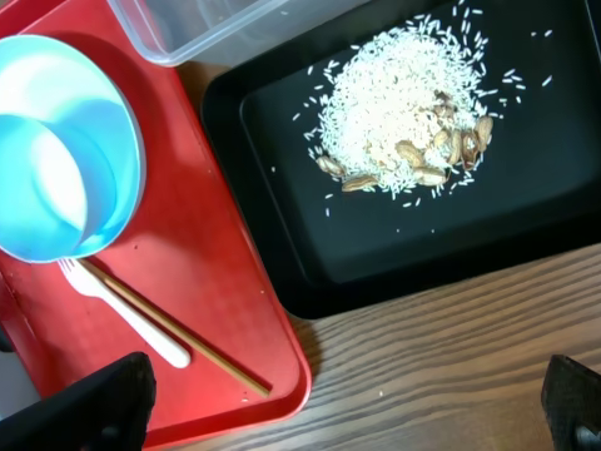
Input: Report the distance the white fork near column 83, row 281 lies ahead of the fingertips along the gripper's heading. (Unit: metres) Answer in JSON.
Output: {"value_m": 0.242}
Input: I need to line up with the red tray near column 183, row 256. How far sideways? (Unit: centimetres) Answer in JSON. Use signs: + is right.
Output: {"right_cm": -14.6}
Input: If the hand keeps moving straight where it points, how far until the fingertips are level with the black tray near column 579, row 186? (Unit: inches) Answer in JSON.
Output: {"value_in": 7.6}
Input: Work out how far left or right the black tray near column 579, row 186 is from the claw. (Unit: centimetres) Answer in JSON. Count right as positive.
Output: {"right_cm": 15.7}
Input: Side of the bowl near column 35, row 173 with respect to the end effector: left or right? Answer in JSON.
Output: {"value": "left"}
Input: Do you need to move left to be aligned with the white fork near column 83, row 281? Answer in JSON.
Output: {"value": true}
